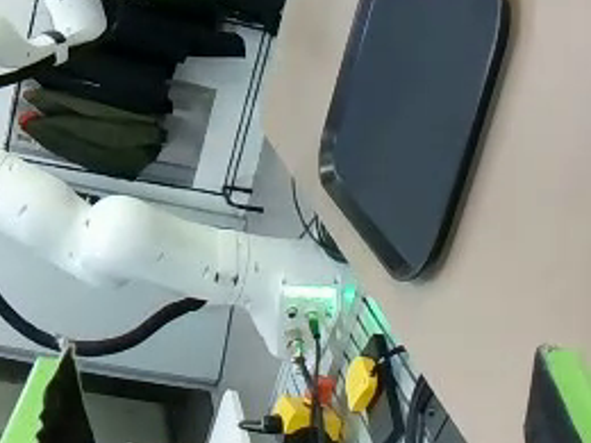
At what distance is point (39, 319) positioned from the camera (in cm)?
468.6

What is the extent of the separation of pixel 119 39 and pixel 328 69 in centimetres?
330.4

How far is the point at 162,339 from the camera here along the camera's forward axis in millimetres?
4888

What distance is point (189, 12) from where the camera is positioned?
4.201 meters

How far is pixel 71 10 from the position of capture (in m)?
1.385

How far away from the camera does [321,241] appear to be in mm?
1209

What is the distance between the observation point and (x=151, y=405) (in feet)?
18.368

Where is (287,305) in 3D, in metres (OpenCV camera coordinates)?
(-0.011, 0.121, 1.181)

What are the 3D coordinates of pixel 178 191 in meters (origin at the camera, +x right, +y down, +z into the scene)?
(-0.673, -0.165, 4.709)

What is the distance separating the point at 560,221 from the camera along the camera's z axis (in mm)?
487

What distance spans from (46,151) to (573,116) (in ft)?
14.148

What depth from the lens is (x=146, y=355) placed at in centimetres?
488.8

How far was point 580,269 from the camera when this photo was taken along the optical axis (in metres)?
0.460

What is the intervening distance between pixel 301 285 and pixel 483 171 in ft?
2.042

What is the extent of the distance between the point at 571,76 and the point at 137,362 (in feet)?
15.140

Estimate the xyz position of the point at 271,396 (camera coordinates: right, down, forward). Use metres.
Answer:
(-0.115, 0.859, 3.978)
